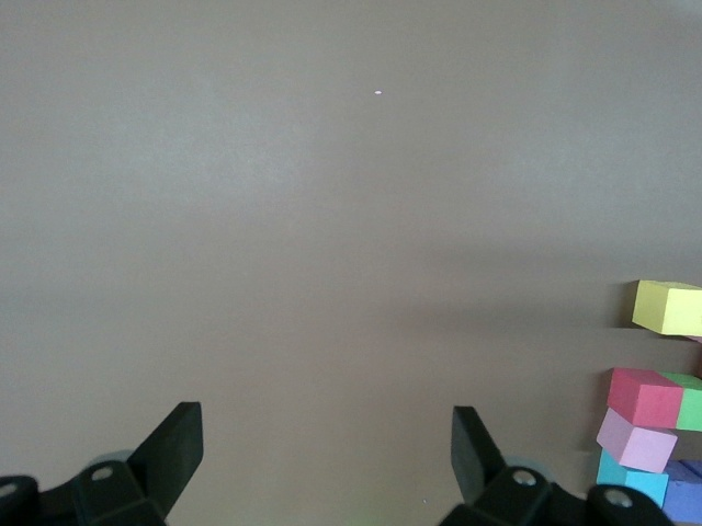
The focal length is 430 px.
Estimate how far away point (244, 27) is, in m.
0.548
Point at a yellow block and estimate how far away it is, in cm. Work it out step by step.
Position in the image: (666, 307)
Edge pixels: (666, 334), (669, 282)
Size in the image = √((669 - 666)² + (334 - 282)²) = 52 px
Real size ≈ 6.9 cm
Distance = focal length × real size / size in the image = 430 × 6.9 / 52 = 57.1 cm
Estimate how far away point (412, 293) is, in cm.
60.6
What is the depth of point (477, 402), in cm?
63.3
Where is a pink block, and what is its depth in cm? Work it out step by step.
Position in the image: (640, 448)
Edge pixels: (626, 466), (641, 428)
Size in the image = √((641 - 626)² + (466 - 428)²) = 41 px
Real size ≈ 5.8 cm
Distance = focal length × real size / size in the image = 430 × 5.8 / 41 = 60.8 cm
